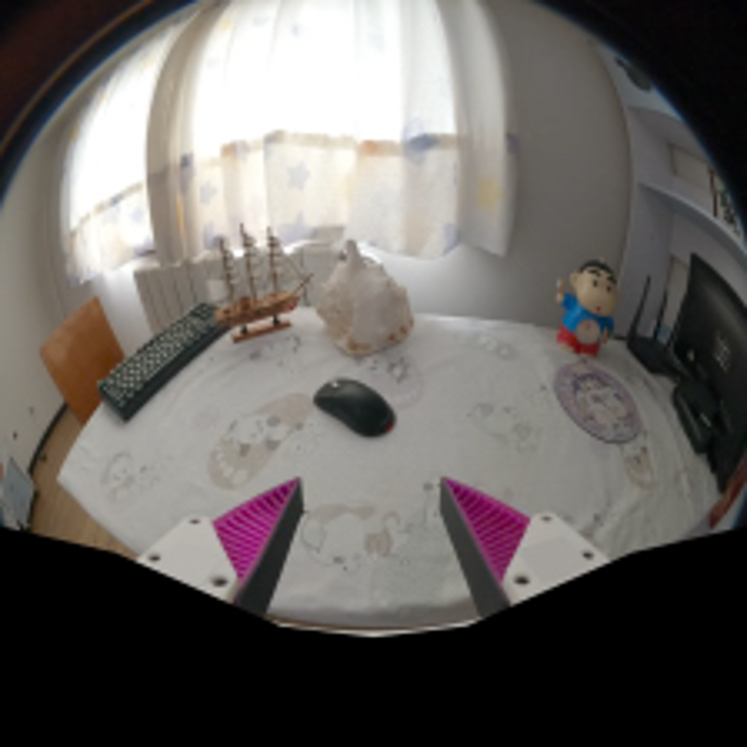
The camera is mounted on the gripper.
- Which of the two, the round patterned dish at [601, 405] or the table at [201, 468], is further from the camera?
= round patterned dish
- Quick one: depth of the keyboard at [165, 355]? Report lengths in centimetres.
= 46
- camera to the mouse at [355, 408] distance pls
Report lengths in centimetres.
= 40
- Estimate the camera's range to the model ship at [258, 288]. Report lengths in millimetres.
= 543
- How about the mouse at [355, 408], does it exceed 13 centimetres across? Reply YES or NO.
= NO.
